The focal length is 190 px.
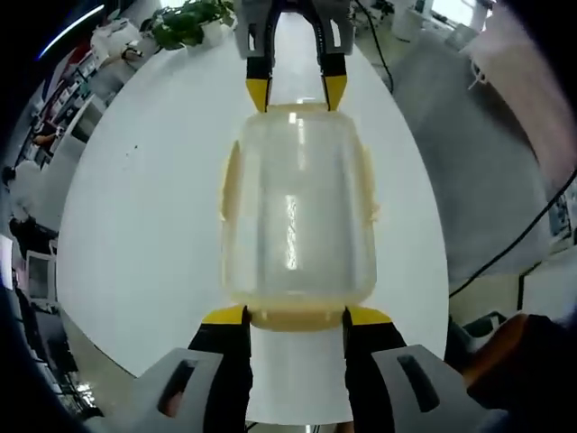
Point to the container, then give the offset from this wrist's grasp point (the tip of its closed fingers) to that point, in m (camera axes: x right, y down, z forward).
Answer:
[297, 212], offset (0.005, -0.053, 0.014)

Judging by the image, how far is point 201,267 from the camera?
0.228 metres

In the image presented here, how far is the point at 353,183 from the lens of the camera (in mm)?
144

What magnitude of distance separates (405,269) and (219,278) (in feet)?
0.777

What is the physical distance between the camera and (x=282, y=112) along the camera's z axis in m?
0.165

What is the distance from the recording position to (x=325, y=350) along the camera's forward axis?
18.6cm

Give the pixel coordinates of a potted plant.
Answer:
(189,22)

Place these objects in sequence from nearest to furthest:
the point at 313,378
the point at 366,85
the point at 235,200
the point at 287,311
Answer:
the point at 287,311 < the point at 235,200 < the point at 313,378 < the point at 366,85

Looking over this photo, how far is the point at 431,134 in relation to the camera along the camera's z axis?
321 mm

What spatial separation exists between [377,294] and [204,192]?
274 millimetres

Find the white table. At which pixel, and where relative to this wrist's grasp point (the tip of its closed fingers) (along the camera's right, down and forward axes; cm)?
(145, 225), offset (-25.3, -3.4, 13.1)

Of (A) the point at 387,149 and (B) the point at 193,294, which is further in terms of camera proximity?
(A) the point at 387,149

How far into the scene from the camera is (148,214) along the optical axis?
0.855ft

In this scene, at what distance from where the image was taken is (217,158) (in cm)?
27.8

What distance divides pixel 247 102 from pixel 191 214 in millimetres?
234

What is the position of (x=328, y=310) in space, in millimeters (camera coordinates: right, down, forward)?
(21, 58, 106)

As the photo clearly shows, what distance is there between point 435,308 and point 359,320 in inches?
7.95

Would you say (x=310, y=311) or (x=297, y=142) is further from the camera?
(x=297, y=142)

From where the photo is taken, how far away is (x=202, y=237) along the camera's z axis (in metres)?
0.240

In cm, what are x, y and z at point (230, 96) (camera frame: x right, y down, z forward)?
(-13.5, -25.4, 32.9)
